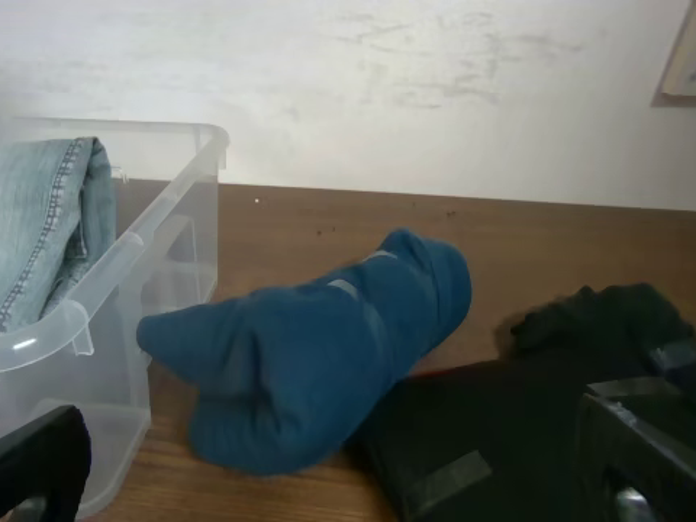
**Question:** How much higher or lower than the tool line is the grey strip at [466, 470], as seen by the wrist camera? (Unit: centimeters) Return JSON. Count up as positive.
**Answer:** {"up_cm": -10.7}

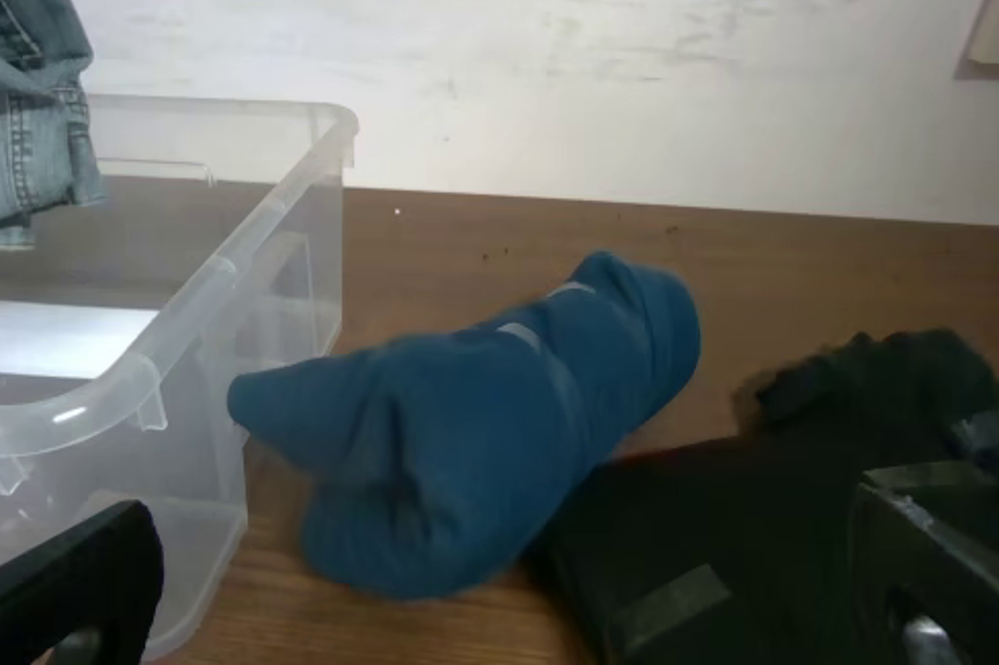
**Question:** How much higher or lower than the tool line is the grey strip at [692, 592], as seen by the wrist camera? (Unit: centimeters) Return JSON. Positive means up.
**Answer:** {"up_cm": -10.7}

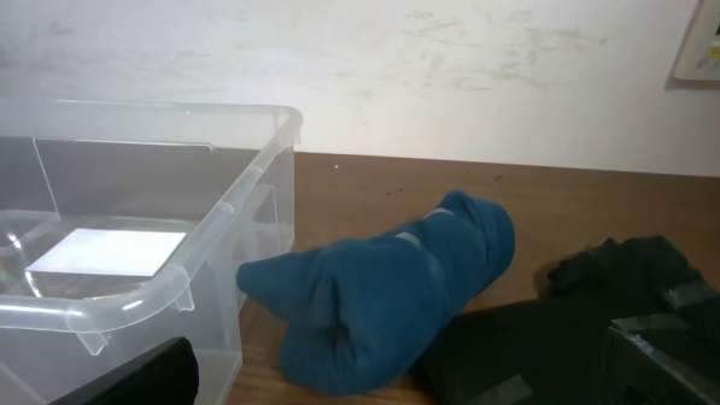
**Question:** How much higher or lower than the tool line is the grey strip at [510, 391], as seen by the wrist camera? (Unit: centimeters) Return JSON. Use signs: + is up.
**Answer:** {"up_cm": -10.7}

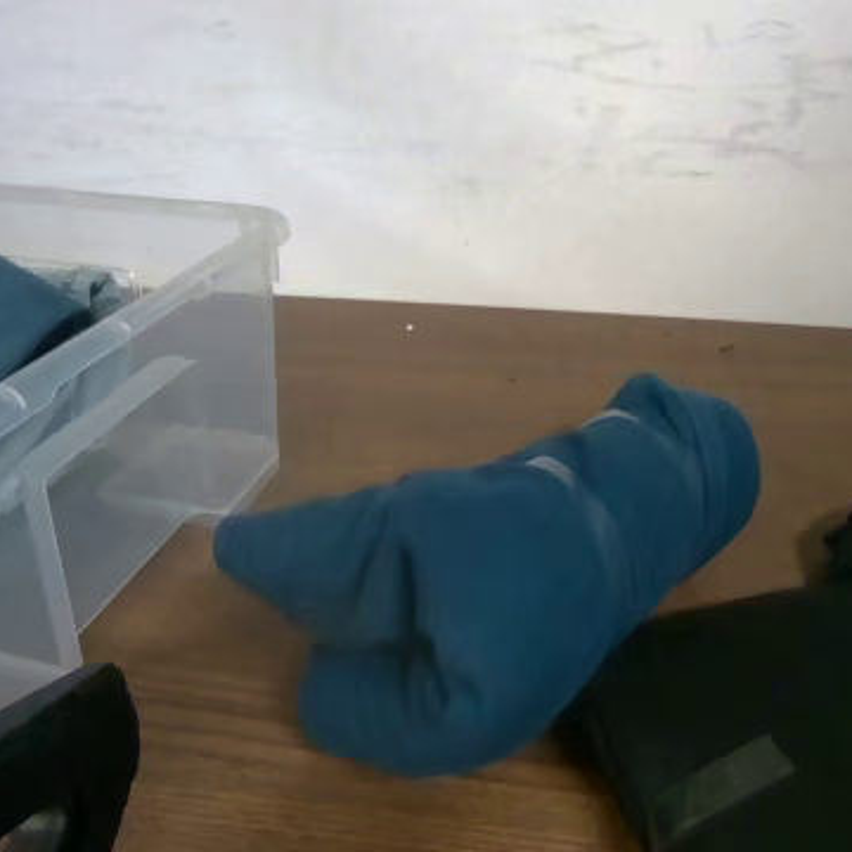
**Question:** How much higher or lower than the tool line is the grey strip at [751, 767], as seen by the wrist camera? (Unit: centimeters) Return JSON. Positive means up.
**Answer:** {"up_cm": -10.7}

